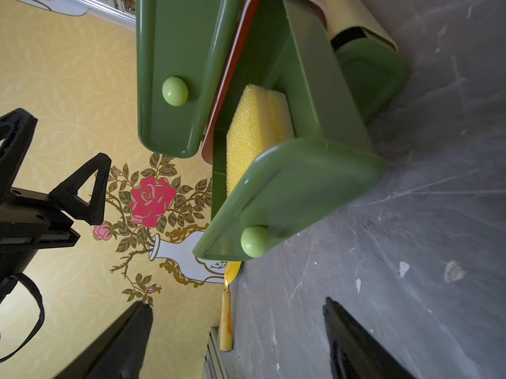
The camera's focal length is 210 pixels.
Pick false or true: the yellow sponge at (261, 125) is to the left of the round green knob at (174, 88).
a: false
b: true
a
Approaching the round green knob to sweep it over to the yellow sponge: come at it from the right or left, in camera terms?
a: left
b: right
a
Of the statements the round green knob is nearer or the yellow trowel is nearer, regarding closeness to the lens, which one is an error?
a: the round green knob is nearer
b: the yellow trowel is nearer
b
Would the lens need a longer focus distance for the yellow sponge than for the yellow trowel?
a: yes
b: no
b
